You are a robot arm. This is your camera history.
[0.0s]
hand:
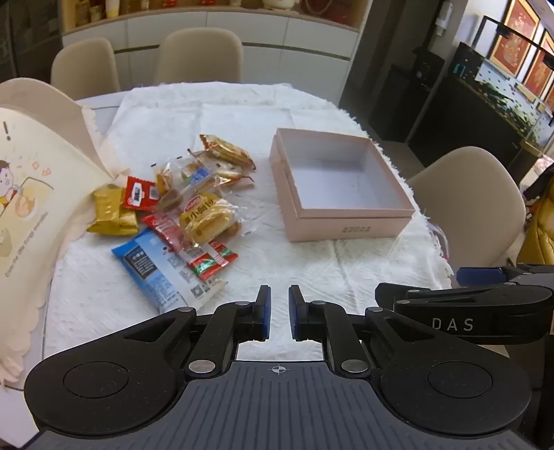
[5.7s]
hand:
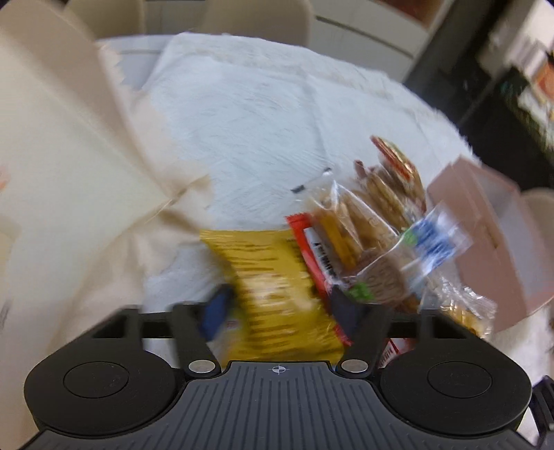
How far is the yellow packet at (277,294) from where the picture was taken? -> ~132 mm
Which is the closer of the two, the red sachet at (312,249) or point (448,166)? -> the red sachet at (312,249)
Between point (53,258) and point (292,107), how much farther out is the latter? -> ~198 mm
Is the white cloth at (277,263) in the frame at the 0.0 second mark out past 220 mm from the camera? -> yes
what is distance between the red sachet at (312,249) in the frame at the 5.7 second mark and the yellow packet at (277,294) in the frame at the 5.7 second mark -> ~46 mm
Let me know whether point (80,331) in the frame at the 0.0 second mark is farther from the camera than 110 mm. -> yes
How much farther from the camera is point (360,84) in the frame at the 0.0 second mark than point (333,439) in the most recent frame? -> 2793 mm
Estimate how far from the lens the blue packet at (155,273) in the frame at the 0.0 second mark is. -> ~296 mm
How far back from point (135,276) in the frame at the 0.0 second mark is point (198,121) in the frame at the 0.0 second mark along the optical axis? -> ~243 mm
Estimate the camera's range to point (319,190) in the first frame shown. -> ~462 mm
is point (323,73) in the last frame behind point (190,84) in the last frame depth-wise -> yes
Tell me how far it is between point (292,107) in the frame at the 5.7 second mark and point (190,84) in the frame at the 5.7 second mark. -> ~134 mm
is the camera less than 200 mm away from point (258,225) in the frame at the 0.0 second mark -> no
